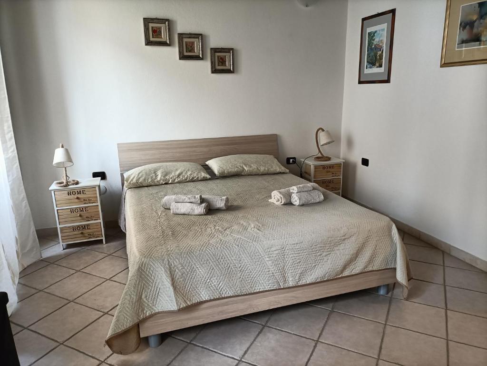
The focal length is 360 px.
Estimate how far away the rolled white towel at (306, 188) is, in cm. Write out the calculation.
Opposite edges: (289, 189), (319, 186)
Real size: about 23.1 cm
Size in the image = sqrt((319 - 289)^2 + (189 - 186)^2) = 30 px
Depth = focal length * real size / size in the image = 360 * 23.1 / 30 = 277.2 cm
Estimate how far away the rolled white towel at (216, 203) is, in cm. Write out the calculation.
Opposite edges: (202, 201), (228, 202)
Real size: about 18.9 cm
Size in the image = sqrt((228 - 202)^2 + (202 - 201)^2) = 26 px
Depth = focal length * real size / size in the image = 360 * 18.9 / 26 = 261.7 cm
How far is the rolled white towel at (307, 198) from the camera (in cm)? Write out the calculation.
Opposite edges: (291, 200), (323, 195)
Real size: about 23.9 cm
Size in the image = sqrt((323 - 291)^2 + (200 - 195)^2) = 32 px
Depth = focal length * real size / size in the image = 360 * 23.9 / 32 = 268.9 cm
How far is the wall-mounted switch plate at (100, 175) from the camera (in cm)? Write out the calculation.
Opposite edges: (92, 175), (106, 175)
Real size: about 14.6 cm
Size in the image = 106 - 92 = 14 px
Depth = focal length * real size / size in the image = 360 * 14.6 / 14 = 375.4 cm
